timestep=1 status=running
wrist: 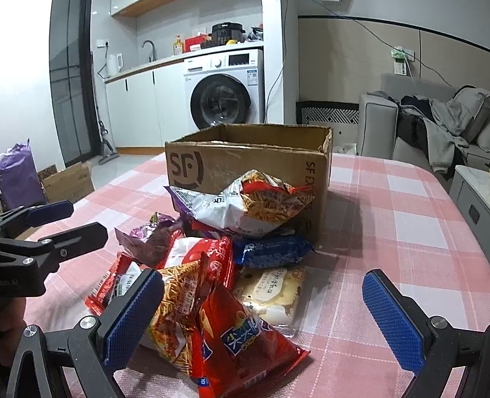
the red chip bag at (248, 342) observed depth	14.7 cm.
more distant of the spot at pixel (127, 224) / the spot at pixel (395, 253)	The spot at pixel (127, 224).
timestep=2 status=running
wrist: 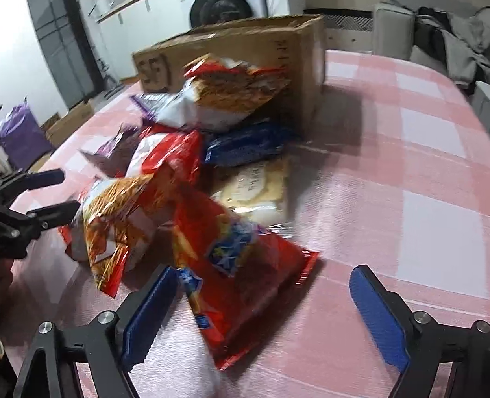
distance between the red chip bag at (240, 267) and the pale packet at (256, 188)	7.9 cm.
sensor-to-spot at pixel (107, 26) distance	188.7 cm.
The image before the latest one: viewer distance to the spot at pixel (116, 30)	217.0 cm.
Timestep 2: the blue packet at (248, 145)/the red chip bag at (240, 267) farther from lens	The blue packet.
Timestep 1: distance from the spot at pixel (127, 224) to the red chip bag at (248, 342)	32.3 cm.
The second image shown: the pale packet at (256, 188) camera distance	19.6 cm.
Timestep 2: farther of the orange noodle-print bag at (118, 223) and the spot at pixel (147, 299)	The orange noodle-print bag at (118, 223).
